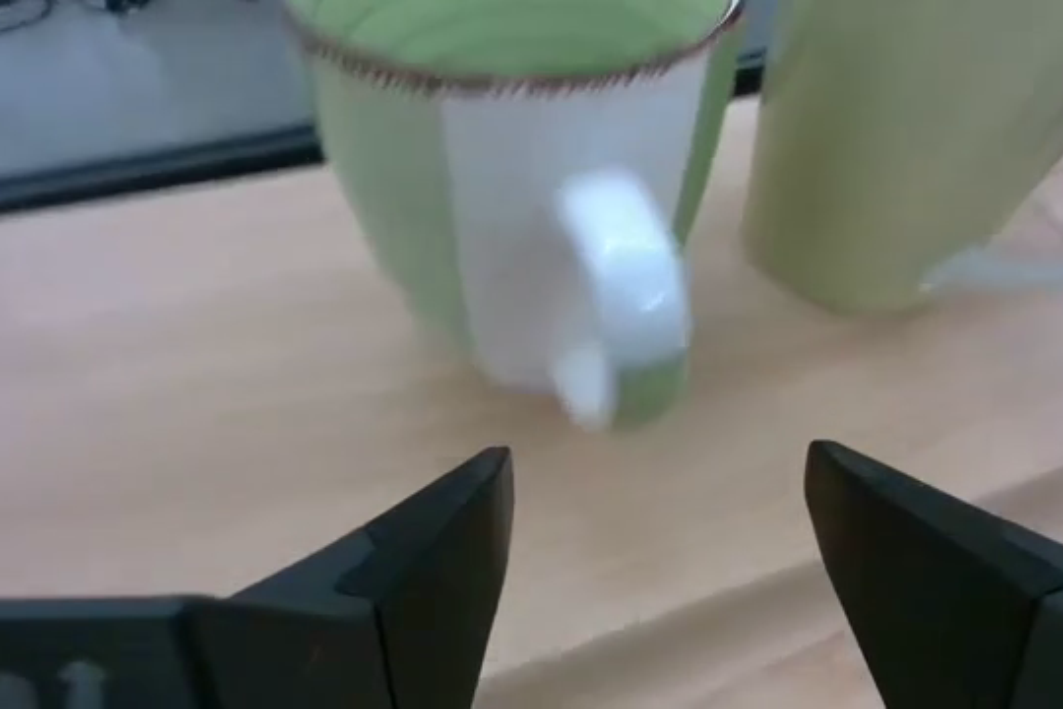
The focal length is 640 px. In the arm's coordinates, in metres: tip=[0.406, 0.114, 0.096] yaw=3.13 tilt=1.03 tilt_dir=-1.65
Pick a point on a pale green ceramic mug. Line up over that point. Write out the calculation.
Pale green ceramic mug: at (520, 115)
Where the gripper would land: (613, 595)
Gap right in the picture ≈ -0.026 m
Gap up in the picture ≈ 0.041 m
Picture right, in the arm's axes = (cos(yaw), sin(yaw)) = (cos(3.13), sin(3.13)) = (-1.000, 0.012)
Picture up, in the arm's axes = (-sin(yaw), cos(yaw)) = (-0.012, -1.000)
Move = gap right × picture right + gap up × picture up = -0.026 × (-1.000, 0.012) + 0.041 × (-0.012, -1.000) = (0.026, -0.041) m
New position = tip + move = (0.406, 0.114) + (0.026, -0.041) = (0.432, 0.073) m
Distance to move = √(0.026² + (-0.041)²) = 0.049 m
Lined up before moving (within 0.02 m)? 0.049 ≥ 0.02, so no
